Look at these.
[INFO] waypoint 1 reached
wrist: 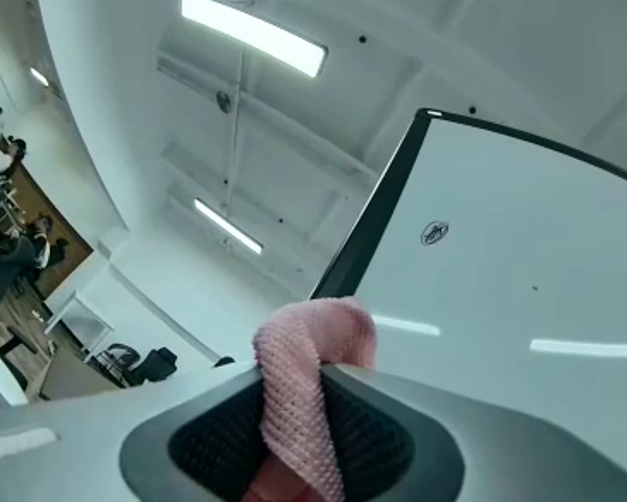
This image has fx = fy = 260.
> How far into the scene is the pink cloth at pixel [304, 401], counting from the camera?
The depth of the pink cloth at pixel [304, 401] is 0.08m.
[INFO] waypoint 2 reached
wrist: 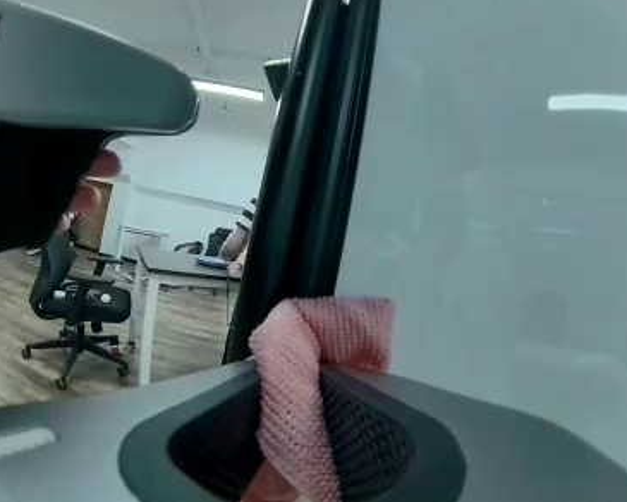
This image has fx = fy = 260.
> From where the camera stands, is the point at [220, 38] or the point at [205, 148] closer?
Of the point at [205, 148] and the point at [220, 38], the one nearer the lens is the point at [220, 38].
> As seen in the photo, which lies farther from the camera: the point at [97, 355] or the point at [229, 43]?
Between the point at [97, 355] and the point at [229, 43], the greater distance from the camera belongs to the point at [229, 43].
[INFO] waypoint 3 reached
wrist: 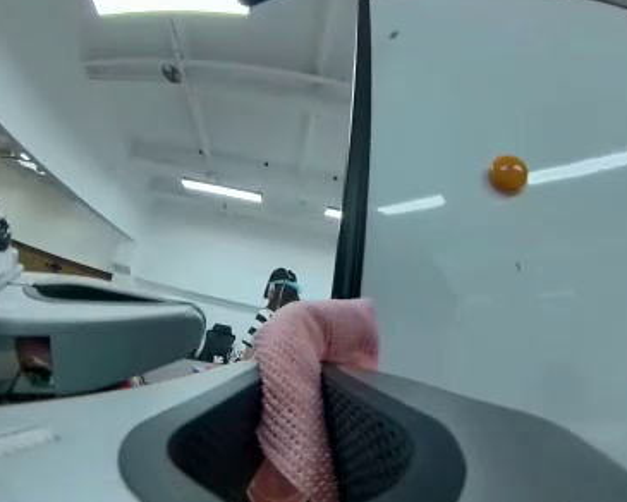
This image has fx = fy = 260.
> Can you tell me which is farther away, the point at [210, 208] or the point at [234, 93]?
Between the point at [234, 93] and the point at [210, 208], the one that lies farther from the camera is the point at [210, 208].
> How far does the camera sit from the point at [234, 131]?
From the viewpoint of this photo, the point at [234, 131] is 3.15m away.
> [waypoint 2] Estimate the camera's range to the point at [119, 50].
In camera coordinates, the point at [119, 50] has a depth of 0.06m.
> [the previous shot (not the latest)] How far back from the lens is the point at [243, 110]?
The point at [243, 110] appears at a camera distance of 4.03m.
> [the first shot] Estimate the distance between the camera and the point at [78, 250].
The point at [78, 250] sits 3.82m from the camera.
